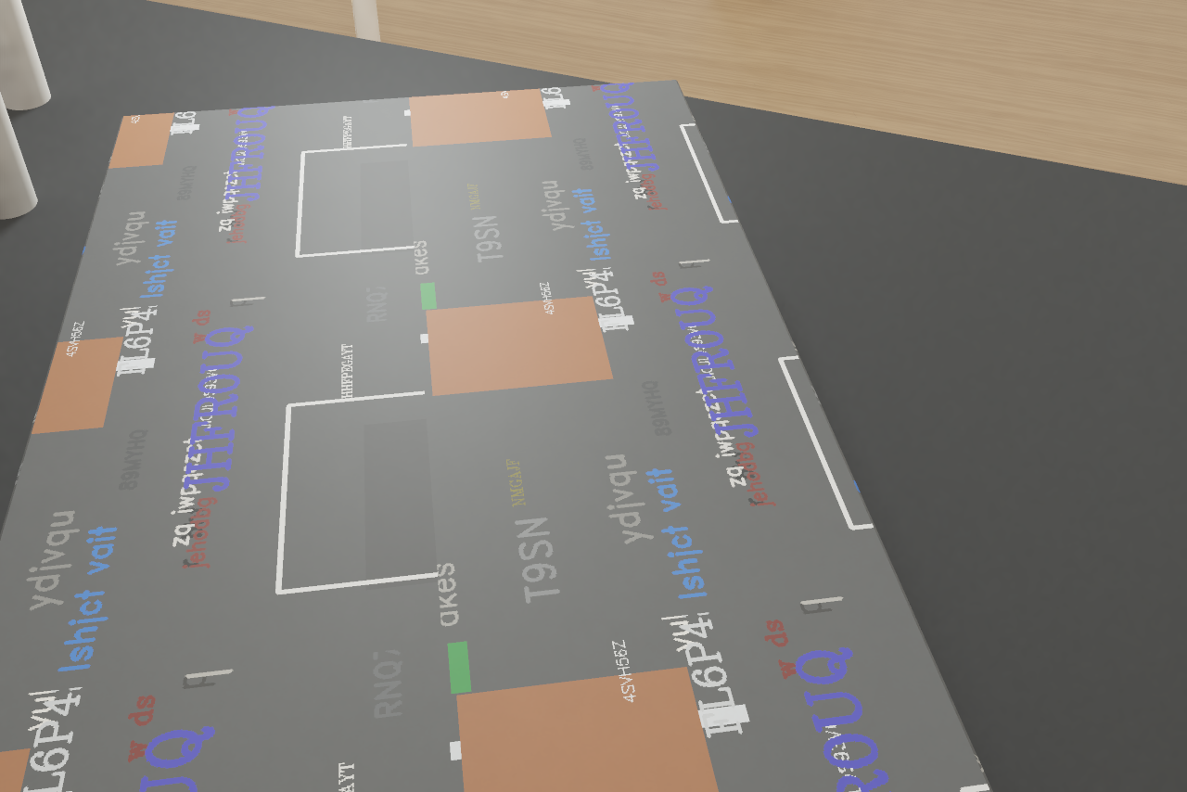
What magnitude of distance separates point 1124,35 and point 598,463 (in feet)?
6.739

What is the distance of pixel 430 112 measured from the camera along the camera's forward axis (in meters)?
0.398

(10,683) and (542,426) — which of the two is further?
(542,426)

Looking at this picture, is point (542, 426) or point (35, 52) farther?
point (35, 52)

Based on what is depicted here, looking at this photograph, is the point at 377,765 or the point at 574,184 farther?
the point at 574,184

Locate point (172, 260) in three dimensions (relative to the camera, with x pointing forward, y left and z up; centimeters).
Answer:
(33.4, 11.6, 3.8)

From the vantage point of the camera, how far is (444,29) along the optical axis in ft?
6.644

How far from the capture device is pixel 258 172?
369 millimetres

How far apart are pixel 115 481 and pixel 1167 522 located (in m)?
0.275

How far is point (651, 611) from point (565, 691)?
0.084 ft

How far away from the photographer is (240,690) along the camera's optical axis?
0.227 meters

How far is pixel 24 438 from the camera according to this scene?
359 millimetres

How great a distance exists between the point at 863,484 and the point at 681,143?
123mm

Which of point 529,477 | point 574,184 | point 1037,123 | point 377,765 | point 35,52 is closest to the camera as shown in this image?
point 377,765

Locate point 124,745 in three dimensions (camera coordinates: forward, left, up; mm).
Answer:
(218, 85, -63)

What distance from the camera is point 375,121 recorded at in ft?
1.291

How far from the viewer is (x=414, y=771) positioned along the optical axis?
215 mm

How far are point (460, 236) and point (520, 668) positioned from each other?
0.151 m

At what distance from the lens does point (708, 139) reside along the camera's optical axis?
1.625ft

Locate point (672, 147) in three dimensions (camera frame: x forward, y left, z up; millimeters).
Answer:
(382, -25, 79)

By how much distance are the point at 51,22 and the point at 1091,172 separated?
1.561 feet

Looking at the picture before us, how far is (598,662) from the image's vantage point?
0.763ft

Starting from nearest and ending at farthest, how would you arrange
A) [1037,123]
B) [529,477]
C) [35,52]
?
1. [529,477]
2. [35,52]
3. [1037,123]
